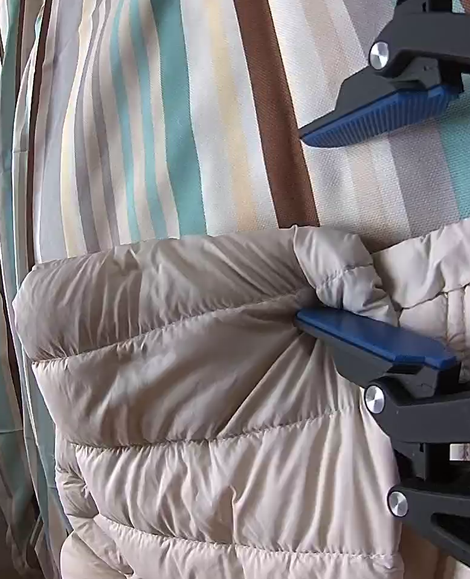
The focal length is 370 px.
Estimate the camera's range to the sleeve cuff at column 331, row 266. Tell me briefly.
About 10.8 centimeters.
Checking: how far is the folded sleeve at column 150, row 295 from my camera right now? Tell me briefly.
The folded sleeve at column 150, row 295 sits about 12.8 centimeters away.
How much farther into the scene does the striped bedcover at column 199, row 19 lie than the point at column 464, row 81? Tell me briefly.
Roughly 6.1 centimeters.
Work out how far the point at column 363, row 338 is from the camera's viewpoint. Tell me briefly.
8.6 centimeters from the camera.
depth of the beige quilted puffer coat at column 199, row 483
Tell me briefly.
12.8 centimeters or so.
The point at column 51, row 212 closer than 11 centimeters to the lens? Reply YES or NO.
NO.
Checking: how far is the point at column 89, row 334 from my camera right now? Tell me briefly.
Looks like 13.7 centimeters.
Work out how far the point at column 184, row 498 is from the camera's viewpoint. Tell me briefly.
Looks like 13.1 centimeters.
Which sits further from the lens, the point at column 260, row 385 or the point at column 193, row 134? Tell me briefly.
The point at column 193, row 134, it's more distant.
